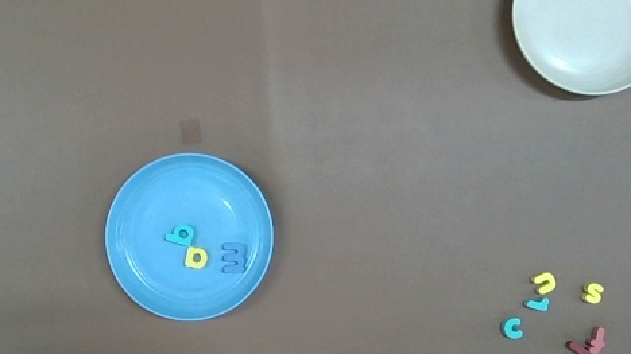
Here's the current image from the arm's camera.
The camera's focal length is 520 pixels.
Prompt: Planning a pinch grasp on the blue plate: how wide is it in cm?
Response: 19.8 cm.

